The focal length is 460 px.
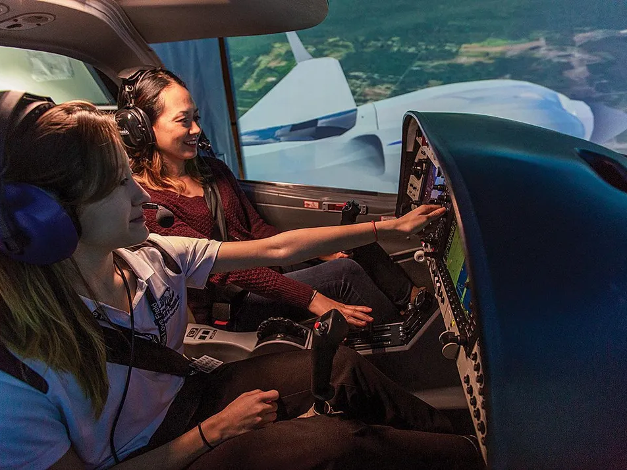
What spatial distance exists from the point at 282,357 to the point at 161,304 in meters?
0.36

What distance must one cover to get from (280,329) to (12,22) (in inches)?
49.1

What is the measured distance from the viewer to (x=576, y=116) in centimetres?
384

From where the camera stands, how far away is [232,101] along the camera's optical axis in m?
3.70

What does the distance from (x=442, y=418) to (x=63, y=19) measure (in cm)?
165

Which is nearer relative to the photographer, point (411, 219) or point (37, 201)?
point (37, 201)

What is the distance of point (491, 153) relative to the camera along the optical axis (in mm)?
790

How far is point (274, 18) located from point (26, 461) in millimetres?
1524

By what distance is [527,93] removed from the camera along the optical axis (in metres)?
4.01

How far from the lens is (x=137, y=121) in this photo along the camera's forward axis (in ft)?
5.06

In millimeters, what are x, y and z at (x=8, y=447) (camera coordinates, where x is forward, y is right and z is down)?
(672, -446, 310)

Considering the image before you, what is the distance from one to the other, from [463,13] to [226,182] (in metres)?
3.17

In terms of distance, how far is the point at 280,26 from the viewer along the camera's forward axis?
1.76 metres

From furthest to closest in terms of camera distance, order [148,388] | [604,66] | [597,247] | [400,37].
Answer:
[400,37]
[604,66]
[148,388]
[597,247]

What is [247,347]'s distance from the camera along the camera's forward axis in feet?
4.83

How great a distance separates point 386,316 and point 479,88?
328 cm

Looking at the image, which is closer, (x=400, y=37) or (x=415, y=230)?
(x=415, y=230)

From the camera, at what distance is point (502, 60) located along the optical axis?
4.06m

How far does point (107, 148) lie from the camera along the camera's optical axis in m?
0.78

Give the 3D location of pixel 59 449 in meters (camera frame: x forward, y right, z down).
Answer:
(0.73, -0.41, 0.34)

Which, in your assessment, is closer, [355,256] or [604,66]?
[355,256]

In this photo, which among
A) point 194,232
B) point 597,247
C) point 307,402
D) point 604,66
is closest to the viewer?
point 597,247

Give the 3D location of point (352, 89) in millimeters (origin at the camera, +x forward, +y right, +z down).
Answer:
(4702, 406, -1506)
